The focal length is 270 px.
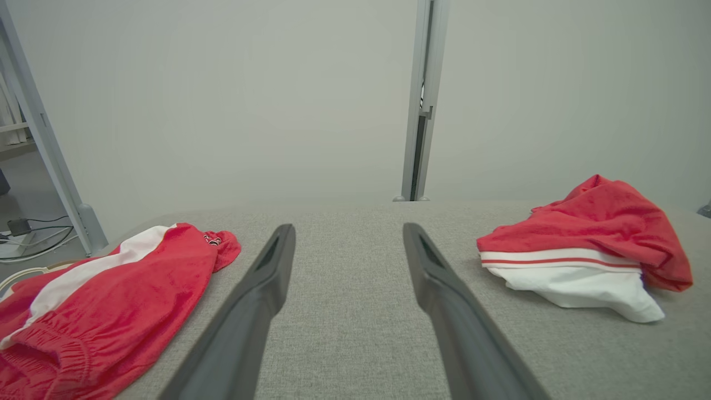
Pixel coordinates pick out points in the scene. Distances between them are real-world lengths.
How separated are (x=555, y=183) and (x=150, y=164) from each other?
1.194 meters

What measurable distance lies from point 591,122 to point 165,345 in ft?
3.441

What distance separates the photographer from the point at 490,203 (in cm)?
49.9

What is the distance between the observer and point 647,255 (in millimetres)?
248

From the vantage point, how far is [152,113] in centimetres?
68.2

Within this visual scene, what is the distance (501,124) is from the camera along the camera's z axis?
0.748m

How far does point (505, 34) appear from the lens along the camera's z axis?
65.1cm

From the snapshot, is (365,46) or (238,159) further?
(238,159)

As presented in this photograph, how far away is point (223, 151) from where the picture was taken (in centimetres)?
74.2

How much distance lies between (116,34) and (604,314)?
3.298ft

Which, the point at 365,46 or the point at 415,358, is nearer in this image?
the point at 415,358

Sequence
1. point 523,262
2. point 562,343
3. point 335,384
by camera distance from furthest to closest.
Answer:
point 523,262 → point 562,343 → point 335,384

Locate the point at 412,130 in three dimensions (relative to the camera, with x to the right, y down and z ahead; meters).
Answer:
(0.157, -0.229, 0.758)

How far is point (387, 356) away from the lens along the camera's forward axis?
0.708 ft

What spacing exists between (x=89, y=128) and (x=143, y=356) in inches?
31.20

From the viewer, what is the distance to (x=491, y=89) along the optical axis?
708mm

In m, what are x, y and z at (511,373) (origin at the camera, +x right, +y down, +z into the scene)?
(0.032, 0.032, 0.054)

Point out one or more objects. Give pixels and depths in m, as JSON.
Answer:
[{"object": "garment", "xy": [599, 227], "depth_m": 0.272}]
